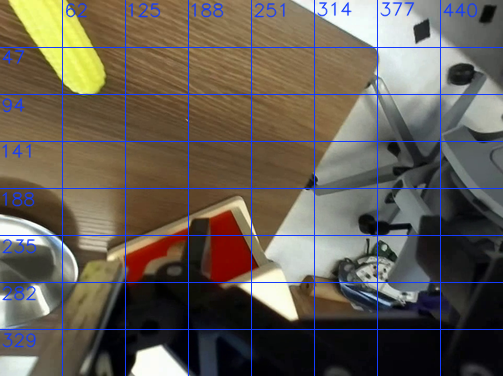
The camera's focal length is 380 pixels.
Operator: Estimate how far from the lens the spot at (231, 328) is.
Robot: 8.5 centimetres
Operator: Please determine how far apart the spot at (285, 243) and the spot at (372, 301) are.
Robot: 50.6 centimetres
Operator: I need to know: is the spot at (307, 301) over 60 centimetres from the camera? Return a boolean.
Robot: true
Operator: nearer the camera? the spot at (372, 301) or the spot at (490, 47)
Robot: the spot at (490, 47)
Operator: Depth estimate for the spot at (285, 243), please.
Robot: 142.7 centimetres
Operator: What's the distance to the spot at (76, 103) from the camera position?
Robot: 30.0 centimetres
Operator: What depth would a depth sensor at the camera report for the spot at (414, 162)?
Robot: 118.1 centimetres
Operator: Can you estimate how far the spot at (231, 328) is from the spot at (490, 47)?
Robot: 140.9 centimetres
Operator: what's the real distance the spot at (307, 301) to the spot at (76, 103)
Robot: 137.4 centimetres
